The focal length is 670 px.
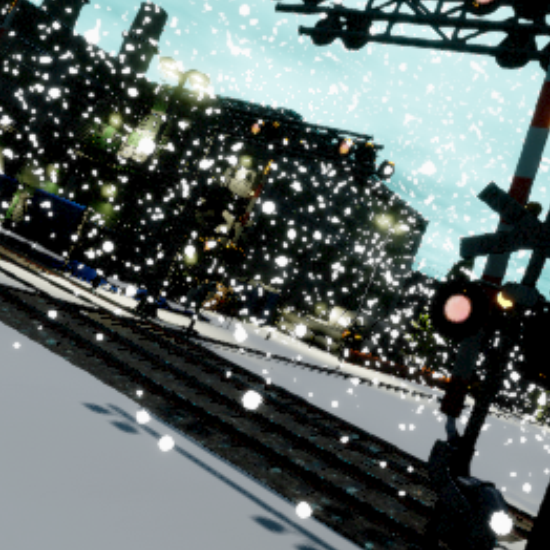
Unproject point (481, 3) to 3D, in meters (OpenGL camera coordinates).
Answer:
(3.11, 4.06, -9.72)

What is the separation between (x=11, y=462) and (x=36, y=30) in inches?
1873

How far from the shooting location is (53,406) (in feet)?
37.0

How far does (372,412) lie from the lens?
26.4 m

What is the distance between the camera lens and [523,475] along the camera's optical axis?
25250 mm

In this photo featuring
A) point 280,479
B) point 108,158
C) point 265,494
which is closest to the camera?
point 265,494

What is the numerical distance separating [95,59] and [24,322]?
4139 cm

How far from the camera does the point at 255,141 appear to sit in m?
26.3

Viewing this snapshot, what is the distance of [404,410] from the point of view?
31845mm

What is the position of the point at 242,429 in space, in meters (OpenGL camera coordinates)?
(-0.63, -3.26, -14.42)

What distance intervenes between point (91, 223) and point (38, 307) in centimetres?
2344

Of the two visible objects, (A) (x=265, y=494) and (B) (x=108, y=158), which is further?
(B) (x=108, y=158)

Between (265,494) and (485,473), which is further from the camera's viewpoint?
(485,473)

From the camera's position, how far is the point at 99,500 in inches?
323

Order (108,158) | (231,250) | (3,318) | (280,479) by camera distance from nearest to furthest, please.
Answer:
(280,479) → (3,318) → (231,250) → (108,158)

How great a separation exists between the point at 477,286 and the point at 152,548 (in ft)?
15.2

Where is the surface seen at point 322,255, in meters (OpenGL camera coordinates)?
(4.09, 1.67, -55.19)

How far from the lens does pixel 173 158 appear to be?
53580mm

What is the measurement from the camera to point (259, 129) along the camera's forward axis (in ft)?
81.1

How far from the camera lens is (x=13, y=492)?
761 cm

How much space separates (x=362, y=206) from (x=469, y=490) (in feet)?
169

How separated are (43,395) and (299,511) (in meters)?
5.89

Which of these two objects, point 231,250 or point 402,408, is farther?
point 402,408
